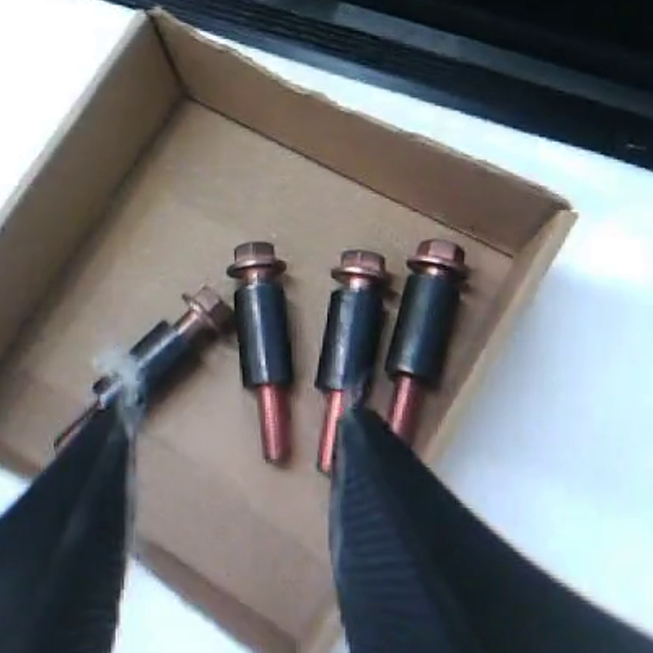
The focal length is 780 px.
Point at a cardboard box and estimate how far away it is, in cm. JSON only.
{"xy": [188, 155], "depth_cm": 31.4}
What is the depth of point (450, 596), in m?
0.071
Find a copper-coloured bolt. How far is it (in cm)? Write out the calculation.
Position in the image: (264, 350)
Endpoints: (254, 241), (268, 461)
Span in the image = √((268 - 254)² + (461 - 241)²) = 220 px
Physical span ≈ 7.8 cm
Distance = focal length × physical span / span in the image = 780 × 7.8 / 220 = 27.7 cm
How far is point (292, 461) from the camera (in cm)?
27.7
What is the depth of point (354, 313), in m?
0.273
